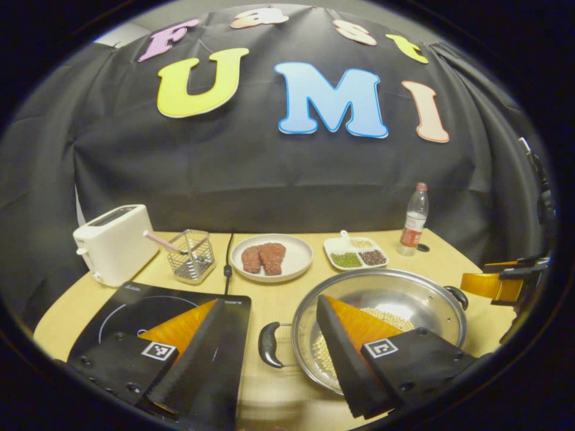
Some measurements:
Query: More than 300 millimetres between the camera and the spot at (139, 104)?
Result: Yes.
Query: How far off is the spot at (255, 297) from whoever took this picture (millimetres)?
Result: 378 millimetres.
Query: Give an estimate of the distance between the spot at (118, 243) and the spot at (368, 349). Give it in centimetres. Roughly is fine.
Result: 53 centimetres.
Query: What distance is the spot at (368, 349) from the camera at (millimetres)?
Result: 65 millimetres.
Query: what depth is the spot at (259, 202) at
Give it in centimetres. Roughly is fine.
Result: 63 centimetres.
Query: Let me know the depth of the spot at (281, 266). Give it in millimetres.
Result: 490 millimetres.
